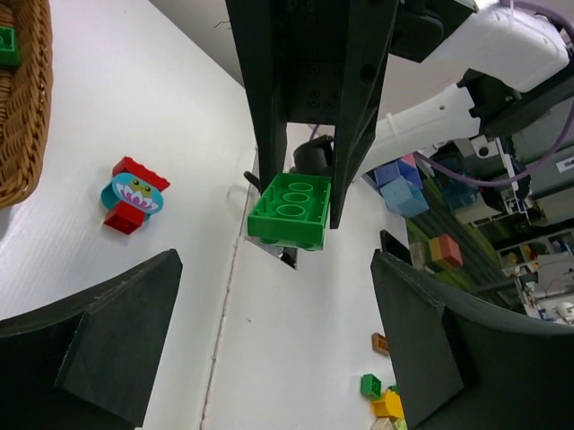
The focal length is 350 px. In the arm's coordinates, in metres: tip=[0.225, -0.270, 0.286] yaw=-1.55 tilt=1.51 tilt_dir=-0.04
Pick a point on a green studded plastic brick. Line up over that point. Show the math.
Green studded plastic brick: pixel (301, 227)
Going straight down, the gripper lands at: (62, 366)
Error right in the image: about -0.001 m
Error up in the image: about 0.007 m
Image right, in the arm's axes = (cos(yaw), sin(yaw)) = (cos(-1.55), sin(-1.55)) = (0.021, -1.000)
Image up, in the arm's axes = (-sin(yaw), cos(yaw)) = (1.000, 0.021)
Move = error right * image right + error up * image up = -0.001 * (0.021, -1.000) + 0.007 * (1.000, 0.021) = (0.007, 0.001) m
Target = tip + move = (0.225, -0.270) + (0.007, 0.001) = (0.232, -0.269) m
Distance to move = sqrt(0.007^2 + 0.001^2) = 0.007 m
Lined up before the move (within 0.02 m)? 0.007 < 0.02, so yes
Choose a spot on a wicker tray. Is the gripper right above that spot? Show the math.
Wicker tray: pixel (27, 84)
Going straight down, the gripper lands at: (62, 366)
Error right in the image: about -0.128 m
Error up in the image: about 0.234 m
Image right, in the arm's axes = (cos(yaw), sin(yaw)) = (cos(-1.55), sin(-1.55)) = (0.021, -1.000)
Image up, in the arm's axes = (-sin(yaw), cos(yaw)) = (1.000, 0.021)
Move = error right * image right + error up * image up = -0.128 * (0.021, -1.000) + 0.234 * (1.000, 0.021) = (0.231, 0.133) m
Target = tip + move = (0.225, -0.270) + (0.231, 0.133) = (0.456, -0.137) m
Distance to move = sqrt(0.231^2 + 0.133^2) = 0.267 m
Lined up (within 0.02 m)? 0.267 >= 0.02, so no
